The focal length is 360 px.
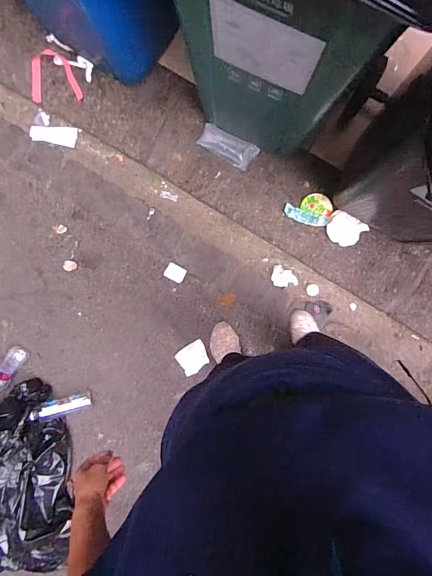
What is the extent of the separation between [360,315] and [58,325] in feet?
3.398

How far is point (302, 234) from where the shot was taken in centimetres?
116.7

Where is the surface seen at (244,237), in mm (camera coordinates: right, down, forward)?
(98, -173, 1228)

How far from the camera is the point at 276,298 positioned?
1229 mm

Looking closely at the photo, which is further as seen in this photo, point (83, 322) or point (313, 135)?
point (83, 322)

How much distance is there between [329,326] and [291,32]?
904 millimetres

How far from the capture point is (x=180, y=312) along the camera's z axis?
4.068ft

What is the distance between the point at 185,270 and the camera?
1238 mm

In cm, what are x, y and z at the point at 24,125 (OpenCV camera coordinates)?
(-65.4, -55.5, 122.6)

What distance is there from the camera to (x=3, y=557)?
114.3 centimetres

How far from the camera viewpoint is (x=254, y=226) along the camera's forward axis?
1.198 m

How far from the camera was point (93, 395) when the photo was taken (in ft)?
4.009

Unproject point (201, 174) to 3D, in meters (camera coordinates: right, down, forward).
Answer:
(-0.047, -0.372, 1.179)

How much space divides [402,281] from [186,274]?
27.80 inches

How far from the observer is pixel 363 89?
39.66 inches

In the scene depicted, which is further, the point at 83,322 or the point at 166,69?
the point at 83,322

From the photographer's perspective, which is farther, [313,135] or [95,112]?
[95,112]

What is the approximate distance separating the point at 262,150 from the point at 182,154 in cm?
25.7

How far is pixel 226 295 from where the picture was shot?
49.05 inches

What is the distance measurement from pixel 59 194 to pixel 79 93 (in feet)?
1.083

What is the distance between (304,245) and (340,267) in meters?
0.139
